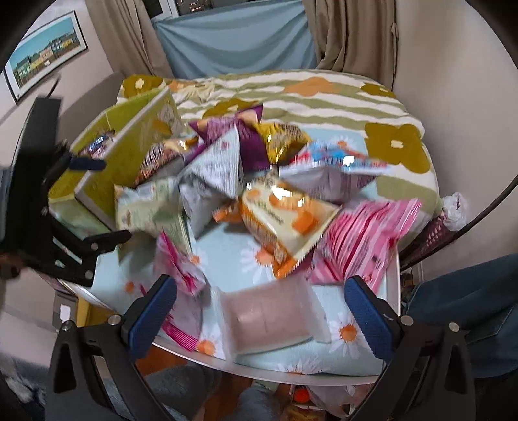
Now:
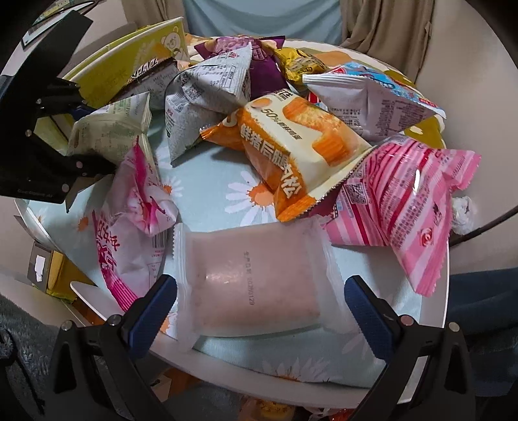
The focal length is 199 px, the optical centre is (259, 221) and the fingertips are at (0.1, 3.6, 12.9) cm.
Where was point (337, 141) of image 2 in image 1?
[308, 217]
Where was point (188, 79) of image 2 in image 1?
[196, 177]
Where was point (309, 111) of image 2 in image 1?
[287, 197]
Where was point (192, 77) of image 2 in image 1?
[199, 178]
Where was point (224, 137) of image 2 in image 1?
[231, 217]
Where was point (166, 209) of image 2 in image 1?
[197, 276]
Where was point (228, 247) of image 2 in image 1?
[248, 300]
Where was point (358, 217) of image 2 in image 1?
[328, 266]
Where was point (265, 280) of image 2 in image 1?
[273, 317]
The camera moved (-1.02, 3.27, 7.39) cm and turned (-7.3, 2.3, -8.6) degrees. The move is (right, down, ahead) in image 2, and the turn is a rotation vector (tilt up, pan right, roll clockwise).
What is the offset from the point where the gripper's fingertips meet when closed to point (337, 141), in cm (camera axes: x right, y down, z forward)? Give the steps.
Same point in image 1: (308, 217)
Lens distortion: too large to triangulate
Depth by eye ≈ 12.1 cm
Right of the camera ≈ 5.3 cm
Down from the camera ≈ -5.5 cm
From the fingertips = (right, down, depth) − fingertips = (5.3, -5.5, 12.1) − (0.1, 3.6, 12.9) = (5.2, -9.1, -0.8) cm
If I closed now, would that point be between the fingertips? no
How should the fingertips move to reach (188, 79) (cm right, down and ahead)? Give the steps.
Same point in image 1: (196, 177)
Lens distortion: too large to triangulate
Depth by eye ≈ 12.9 cm
Right of the camera ≈ -6.0 cm
Down from the camera ≈ -12.0 cm
From the fingertips = (right, down, depth) − fingertips = (-6.0, -12.0, 12.9) − (0.1, 3.6, 12.9) = (-6.1, -15.6, 0.0) cm
If I closed now, would that point be between the fingertips? no
